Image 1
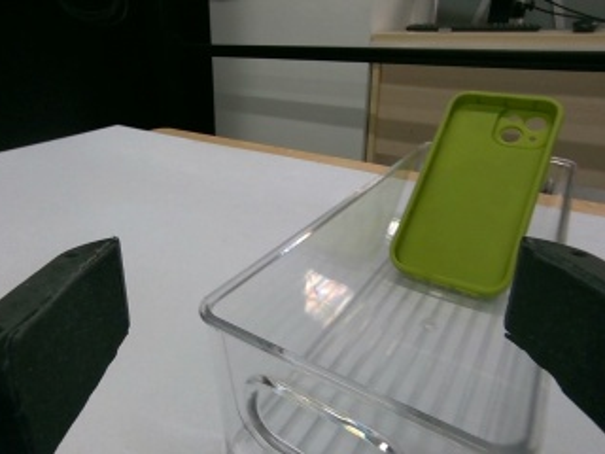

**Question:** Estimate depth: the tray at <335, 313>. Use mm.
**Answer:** 241

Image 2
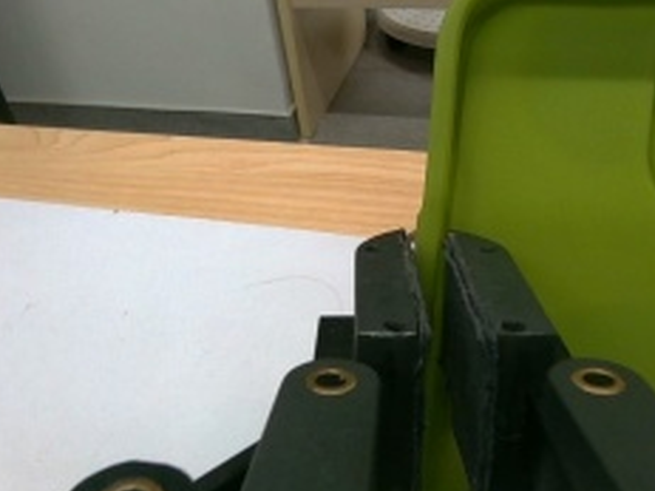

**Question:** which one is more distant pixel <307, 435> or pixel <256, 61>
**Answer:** pixel <256, 61>

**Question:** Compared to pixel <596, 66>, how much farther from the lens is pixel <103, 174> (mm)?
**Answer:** 254

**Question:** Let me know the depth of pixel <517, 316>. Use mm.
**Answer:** 76

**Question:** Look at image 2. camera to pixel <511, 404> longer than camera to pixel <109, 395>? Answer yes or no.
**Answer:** No.

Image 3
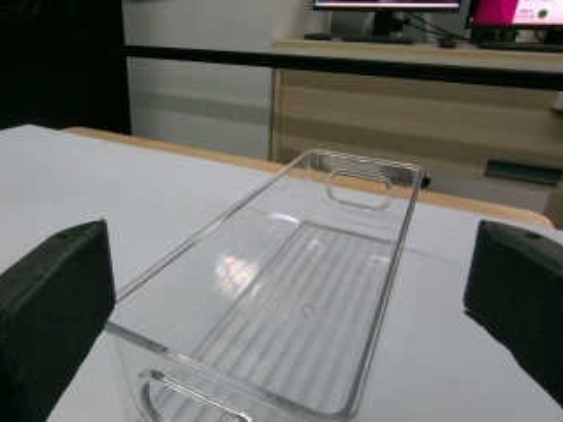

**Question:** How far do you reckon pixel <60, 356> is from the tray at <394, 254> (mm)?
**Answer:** 157

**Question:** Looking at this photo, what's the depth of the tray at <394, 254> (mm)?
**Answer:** 191

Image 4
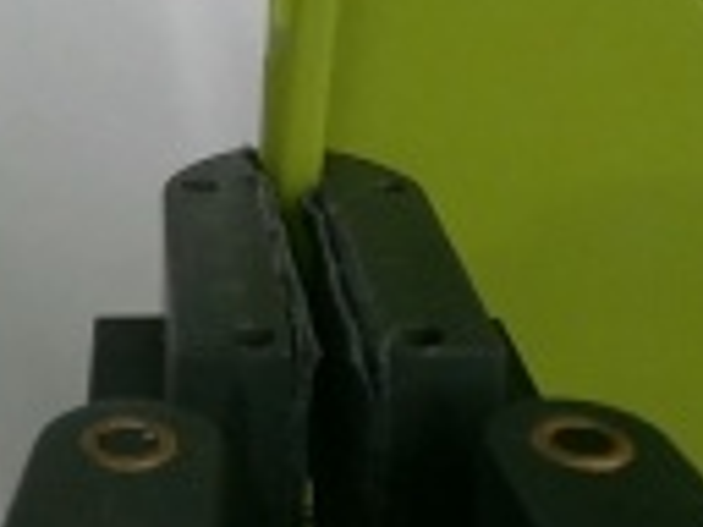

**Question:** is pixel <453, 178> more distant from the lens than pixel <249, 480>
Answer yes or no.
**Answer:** Yes.

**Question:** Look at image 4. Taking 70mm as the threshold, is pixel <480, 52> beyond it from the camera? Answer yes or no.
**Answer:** Yes.

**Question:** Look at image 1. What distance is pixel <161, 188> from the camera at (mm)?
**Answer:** 431

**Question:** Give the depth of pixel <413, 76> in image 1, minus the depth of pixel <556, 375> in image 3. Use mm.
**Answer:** 1336

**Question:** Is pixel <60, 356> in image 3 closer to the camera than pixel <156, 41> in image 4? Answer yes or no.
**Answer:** Yes.

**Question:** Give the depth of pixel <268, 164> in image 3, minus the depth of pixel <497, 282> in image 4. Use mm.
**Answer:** 481

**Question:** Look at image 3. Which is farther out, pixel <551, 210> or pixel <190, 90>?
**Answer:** pixel <190, 90>

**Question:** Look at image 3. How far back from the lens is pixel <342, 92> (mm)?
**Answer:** 1446

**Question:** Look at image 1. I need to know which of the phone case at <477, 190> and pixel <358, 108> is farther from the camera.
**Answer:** pixel <358, 108>

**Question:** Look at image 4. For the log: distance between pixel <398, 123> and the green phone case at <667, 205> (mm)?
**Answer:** 25

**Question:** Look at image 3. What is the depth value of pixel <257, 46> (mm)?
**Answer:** 1456

